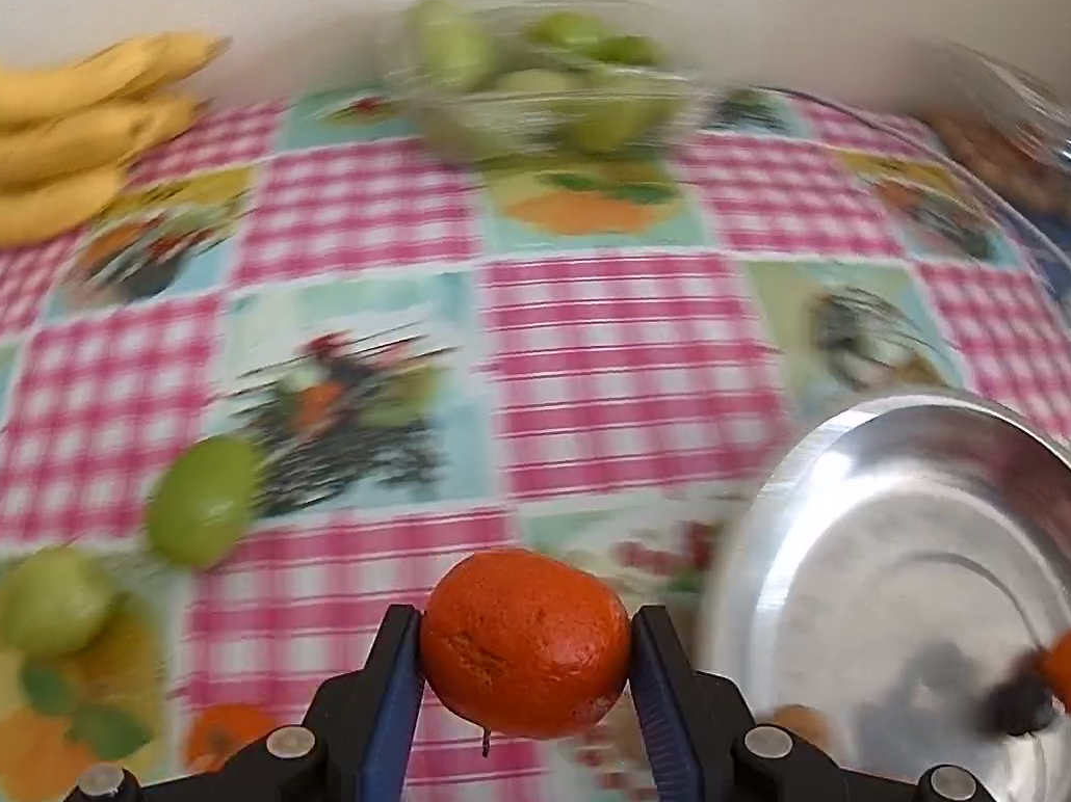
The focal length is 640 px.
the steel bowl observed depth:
226 millimetres
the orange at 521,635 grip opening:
37 millimetres
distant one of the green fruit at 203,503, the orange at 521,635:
The green fruit
